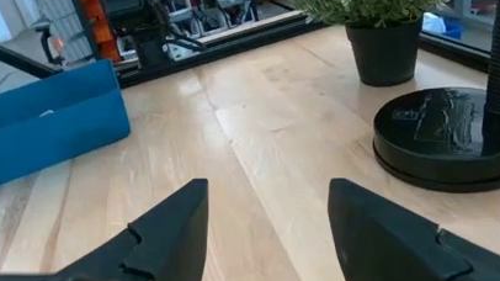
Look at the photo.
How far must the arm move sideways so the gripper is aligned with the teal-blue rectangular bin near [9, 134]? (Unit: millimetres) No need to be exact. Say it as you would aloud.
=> Left: two hundred sixty-nine millimetres.
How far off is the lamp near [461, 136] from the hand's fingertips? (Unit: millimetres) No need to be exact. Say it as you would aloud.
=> Two hundred sixty-five millimetres.
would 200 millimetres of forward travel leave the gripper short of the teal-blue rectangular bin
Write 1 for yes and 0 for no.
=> 1
